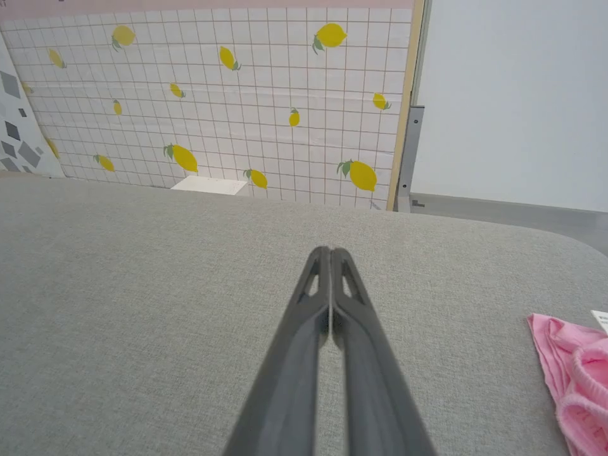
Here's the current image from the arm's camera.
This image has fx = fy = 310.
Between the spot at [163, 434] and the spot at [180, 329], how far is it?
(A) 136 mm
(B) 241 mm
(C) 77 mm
(C)
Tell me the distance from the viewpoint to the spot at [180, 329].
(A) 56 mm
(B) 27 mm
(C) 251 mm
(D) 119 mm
(C)
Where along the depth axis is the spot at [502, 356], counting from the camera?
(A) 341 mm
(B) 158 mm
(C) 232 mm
(C)
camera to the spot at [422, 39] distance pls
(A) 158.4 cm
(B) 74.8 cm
(B)
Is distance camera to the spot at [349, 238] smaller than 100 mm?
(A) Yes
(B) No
(B)
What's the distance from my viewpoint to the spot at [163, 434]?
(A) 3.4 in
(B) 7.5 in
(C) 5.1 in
(B)
